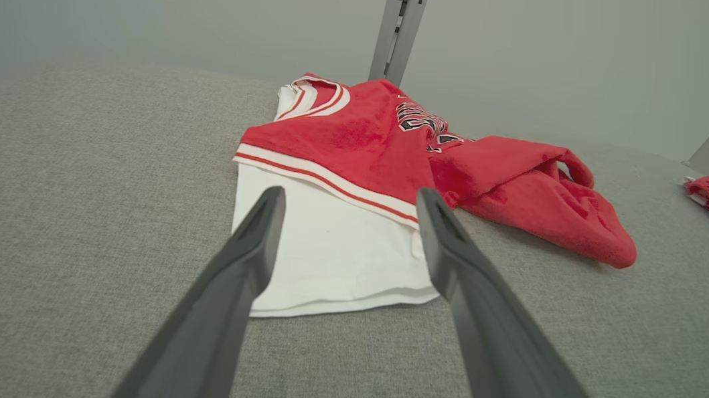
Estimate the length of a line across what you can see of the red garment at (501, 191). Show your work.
Real size ≈ 30.9 cm
Endpoints: (286, 111), (632, 241)
Apparent size = √((632 - 286)² + (241 - 111)²) = 370 px
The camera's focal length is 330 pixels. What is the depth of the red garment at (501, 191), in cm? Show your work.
Depth = focal length · real size / apparent size = 330 · 30.9 / 370 = 27.6 cm
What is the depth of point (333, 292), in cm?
18.7
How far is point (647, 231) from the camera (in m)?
0.300
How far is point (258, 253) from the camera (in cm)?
7.8
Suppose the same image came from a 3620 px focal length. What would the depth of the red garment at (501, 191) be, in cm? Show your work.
Depth = focal length · real size / apparent size = 3620 · 30.9 / 370 = 302.3 cm
